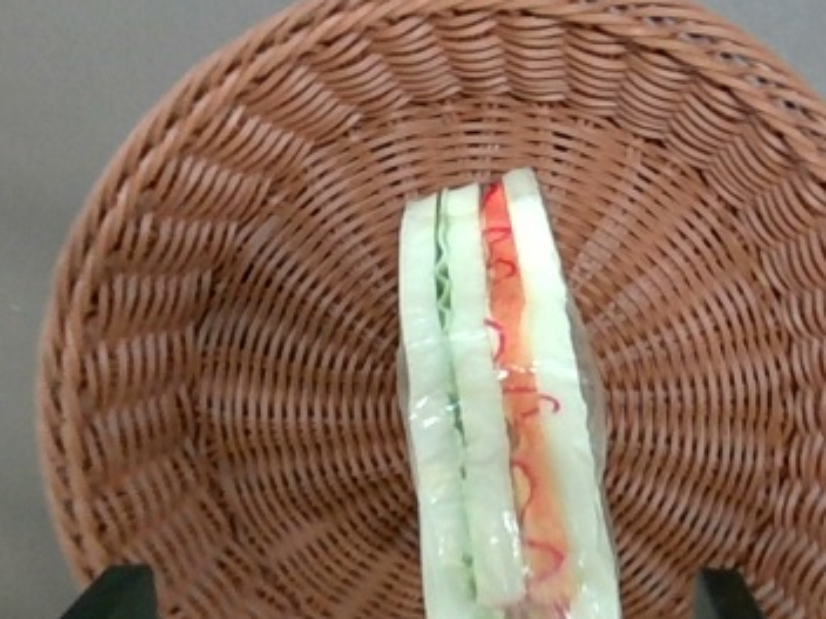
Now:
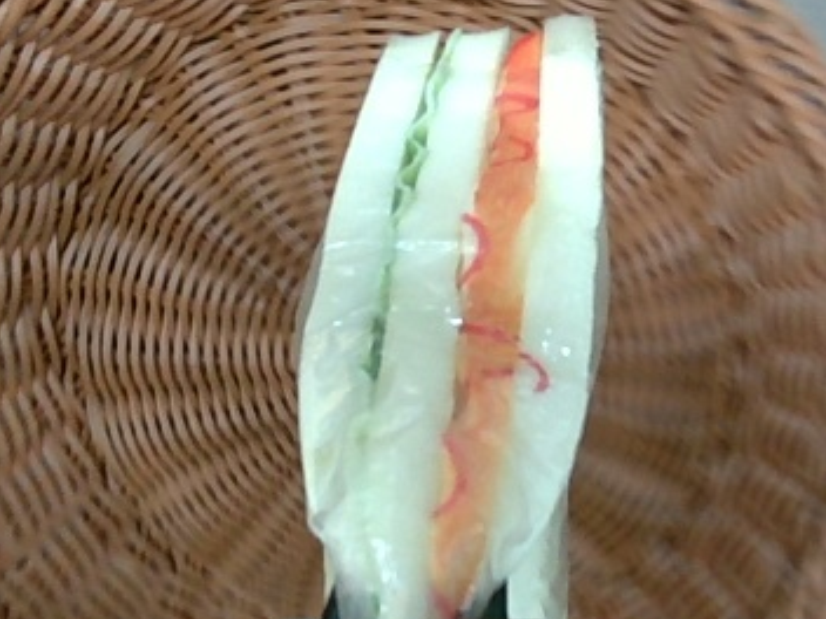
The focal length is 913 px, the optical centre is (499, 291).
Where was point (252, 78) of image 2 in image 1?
[367, 176]
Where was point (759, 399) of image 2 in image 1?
[812, 432]
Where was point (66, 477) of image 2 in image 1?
[204, 531]
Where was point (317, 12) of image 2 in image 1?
[422, 118]
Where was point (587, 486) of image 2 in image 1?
[664, 515]
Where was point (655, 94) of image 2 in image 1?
[714, 177]
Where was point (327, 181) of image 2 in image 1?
hidden
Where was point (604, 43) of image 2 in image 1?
[669, 136]
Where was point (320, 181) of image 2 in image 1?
hidden
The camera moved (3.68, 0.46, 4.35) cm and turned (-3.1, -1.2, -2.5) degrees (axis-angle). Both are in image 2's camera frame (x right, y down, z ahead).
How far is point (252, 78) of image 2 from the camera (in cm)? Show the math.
In image 1: (367, 176)
Lens distortion: small
With the camera's turn undone = (367, 176) rotated by (3.1, 1.2, 2.5) degrees = (392, 121)
Disparity in x = 392 - 252 = 140 px
Pixels from centre = 392 - 499 = -107 px
Depth = (focal length * move right - pixels from centre * move ahead) / disparity = (913 * 3.68 - (-107) * 4.35) / 140 = (3359.84 - (-465.45)) / 140 = 3825.29 / 140 = 27.3 cm
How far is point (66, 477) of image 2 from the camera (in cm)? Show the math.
In image 1: (204, 531)
Lens distortion: small
With the camera's turn undone = (204, 531) rotated by (3.1, 1.2, 2.5) degrees = (220, 465)
Disparity in x = 220 - 66 = 154 px
Pixels from centre = 220 - 499 = -279 px
Depth = (focal length * move right - pixels from centre * move ahead) / disparity = (913 * 3.68 - (-279) * 4.35) / 154 = (3359.84 - (-1213.65)) / 154 = 4573.49 / 154 = 29.7 cm
